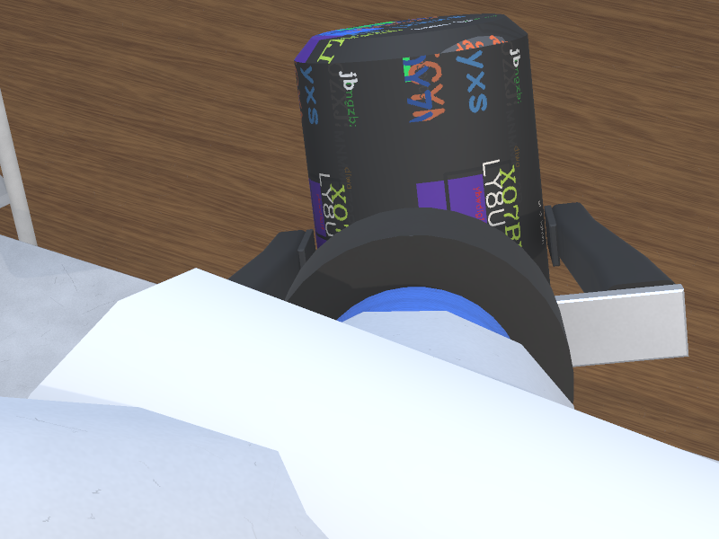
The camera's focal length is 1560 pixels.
Operator: Tell me how far into the scene point x=374, y=127 sits, measured from the camera. In inches, please.
Robot: 17.9 inches
Operator: What's the straight distance from point x=525, y=351 over to point x=374, y=127 in inches?
Robot: 7.5 inches
Operator: Point x=590, y=66 or point x=457, y=355: which one is farther away from the camera?
Robot: point x=590, y=66
Operator: Which is nearer to us in this shot, point x=525, y=351 or point x=265, y=400?
Robot: point x=265, y=400
Operator: Compute the depth of point x=164, y=212 in camera coordinates. In inches, please.
Robot: 95.0 inches
